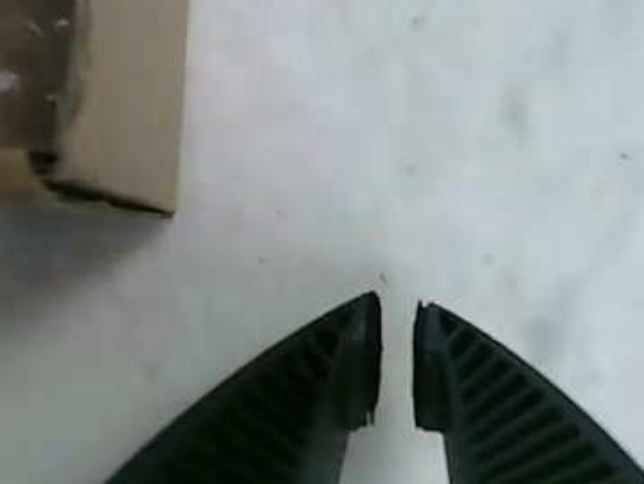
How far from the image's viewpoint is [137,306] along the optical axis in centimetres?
18.3

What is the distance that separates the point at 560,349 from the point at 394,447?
4.3cm

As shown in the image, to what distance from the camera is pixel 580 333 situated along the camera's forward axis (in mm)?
181

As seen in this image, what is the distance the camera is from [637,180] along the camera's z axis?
0.608 ft

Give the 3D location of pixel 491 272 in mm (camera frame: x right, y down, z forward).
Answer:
(39, 7, 183)

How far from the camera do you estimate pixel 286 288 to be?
18.4cm

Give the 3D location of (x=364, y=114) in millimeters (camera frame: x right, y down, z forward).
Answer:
(10, -30, 188)

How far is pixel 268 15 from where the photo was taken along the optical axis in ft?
0.625

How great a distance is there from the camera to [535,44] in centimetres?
18.8

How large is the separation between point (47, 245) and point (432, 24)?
0.099 m

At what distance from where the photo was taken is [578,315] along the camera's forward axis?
0.595ft

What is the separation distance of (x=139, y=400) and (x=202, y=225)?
0.130 feet

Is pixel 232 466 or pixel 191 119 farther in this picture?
pixel 191 119

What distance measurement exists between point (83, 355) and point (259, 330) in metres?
0.037

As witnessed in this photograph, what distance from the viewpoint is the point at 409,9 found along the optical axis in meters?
0.189

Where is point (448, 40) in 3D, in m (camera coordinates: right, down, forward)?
(0.030, -0.047, 0.188)

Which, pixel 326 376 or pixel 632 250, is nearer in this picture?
pixel 326 376

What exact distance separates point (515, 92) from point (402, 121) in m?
0.028

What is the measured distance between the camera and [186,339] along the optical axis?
0.182 m

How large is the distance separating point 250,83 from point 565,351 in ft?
0.311

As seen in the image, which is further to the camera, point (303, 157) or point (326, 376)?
point (303, 157)
